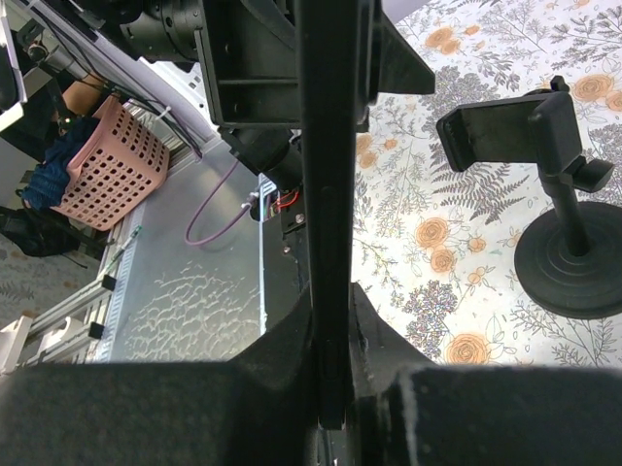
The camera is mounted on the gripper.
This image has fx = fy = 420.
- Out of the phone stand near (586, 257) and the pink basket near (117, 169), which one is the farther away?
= pink basket
